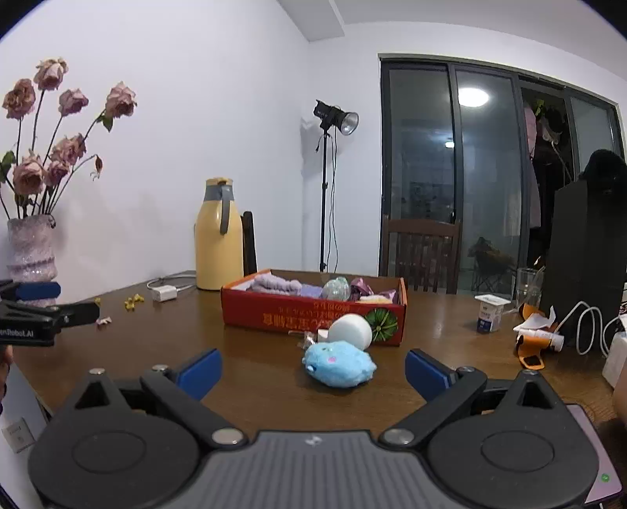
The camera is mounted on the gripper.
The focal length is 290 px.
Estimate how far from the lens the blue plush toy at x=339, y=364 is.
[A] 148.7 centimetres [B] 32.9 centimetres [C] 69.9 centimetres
B

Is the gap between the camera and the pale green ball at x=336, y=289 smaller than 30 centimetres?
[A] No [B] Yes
A

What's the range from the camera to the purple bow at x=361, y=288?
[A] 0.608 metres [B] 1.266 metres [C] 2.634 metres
A

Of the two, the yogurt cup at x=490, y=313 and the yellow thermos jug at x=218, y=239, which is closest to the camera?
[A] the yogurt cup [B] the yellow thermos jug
A

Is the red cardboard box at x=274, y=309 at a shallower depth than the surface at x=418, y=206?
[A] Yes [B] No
A

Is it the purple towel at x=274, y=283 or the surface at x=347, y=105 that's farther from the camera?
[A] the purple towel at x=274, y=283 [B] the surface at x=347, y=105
B

